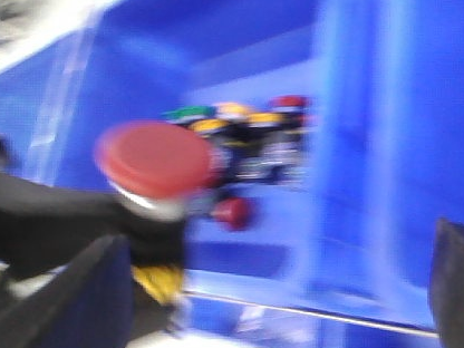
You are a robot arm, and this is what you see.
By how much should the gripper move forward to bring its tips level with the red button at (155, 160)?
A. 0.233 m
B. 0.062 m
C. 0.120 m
B
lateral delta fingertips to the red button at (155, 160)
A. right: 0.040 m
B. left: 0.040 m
B
